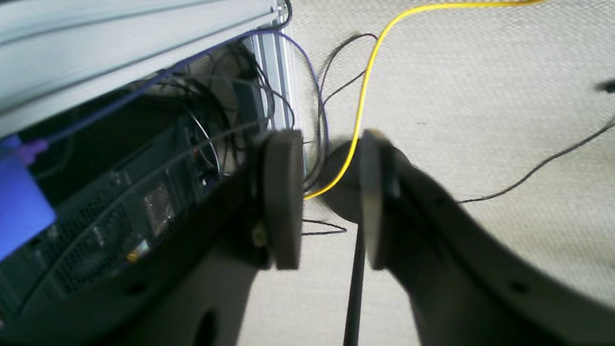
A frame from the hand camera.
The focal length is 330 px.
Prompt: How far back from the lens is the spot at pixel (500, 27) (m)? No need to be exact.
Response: The camera is 0.49 meters from the spot at pixel (500, 27).

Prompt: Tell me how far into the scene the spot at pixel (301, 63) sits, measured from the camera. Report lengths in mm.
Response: The depth is 590 millimeters.

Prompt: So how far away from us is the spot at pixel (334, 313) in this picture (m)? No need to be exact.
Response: Close to 0.92 meters.

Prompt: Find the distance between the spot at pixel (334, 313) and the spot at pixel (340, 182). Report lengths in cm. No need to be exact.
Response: I get 46 centimeters.

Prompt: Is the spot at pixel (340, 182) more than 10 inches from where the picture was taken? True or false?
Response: True

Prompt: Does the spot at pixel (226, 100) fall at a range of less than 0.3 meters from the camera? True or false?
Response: False

